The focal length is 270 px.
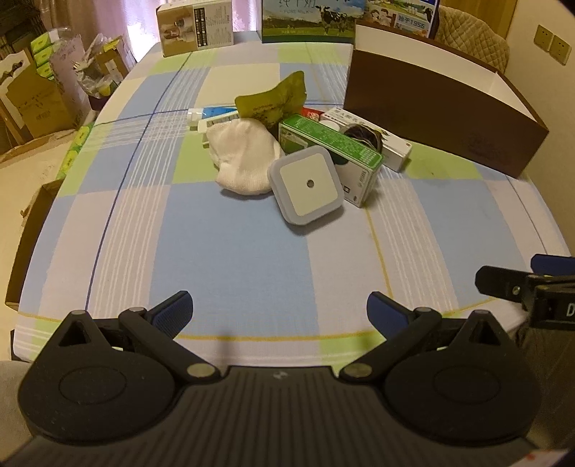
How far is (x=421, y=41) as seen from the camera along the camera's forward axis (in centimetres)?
39.2

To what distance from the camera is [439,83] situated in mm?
266

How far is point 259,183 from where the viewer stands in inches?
10.79

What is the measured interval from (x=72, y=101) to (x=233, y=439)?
131.8 centimetres

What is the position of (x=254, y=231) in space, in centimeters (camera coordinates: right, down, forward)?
(-2.5, 0.2, 26.2)

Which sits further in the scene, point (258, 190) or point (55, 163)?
point (55, 163)

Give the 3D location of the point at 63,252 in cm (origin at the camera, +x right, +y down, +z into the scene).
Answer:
(-25.5, 2.7, 23.8)

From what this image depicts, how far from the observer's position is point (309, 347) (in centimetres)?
20.2

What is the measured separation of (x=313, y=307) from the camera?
221mm

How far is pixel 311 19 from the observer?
20.55 inches

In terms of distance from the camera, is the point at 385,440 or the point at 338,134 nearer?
the point at 385,440

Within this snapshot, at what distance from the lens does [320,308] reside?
0.724ft

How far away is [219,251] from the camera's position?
24.9 cm

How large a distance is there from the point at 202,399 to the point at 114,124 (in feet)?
1.563

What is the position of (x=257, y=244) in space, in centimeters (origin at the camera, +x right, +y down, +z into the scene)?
(-2.2, 1.4, 25.5)

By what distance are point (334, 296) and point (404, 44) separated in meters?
0.518

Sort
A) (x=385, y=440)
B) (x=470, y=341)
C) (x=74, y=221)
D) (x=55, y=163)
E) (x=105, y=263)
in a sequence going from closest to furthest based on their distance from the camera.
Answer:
(x=385, y=440)
(x=470, y=341)
(x=105, y=263)
(x=74, y=221)
(x=55, y=163)

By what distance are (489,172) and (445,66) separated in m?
0.268

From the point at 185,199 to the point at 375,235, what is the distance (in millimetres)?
207

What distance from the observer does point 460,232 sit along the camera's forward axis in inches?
10.50

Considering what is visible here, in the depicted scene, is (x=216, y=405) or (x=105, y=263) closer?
(x=216, y=405)

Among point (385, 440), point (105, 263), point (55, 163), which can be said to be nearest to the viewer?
point (385, 440)

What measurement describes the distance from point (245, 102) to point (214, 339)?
224 millimetres
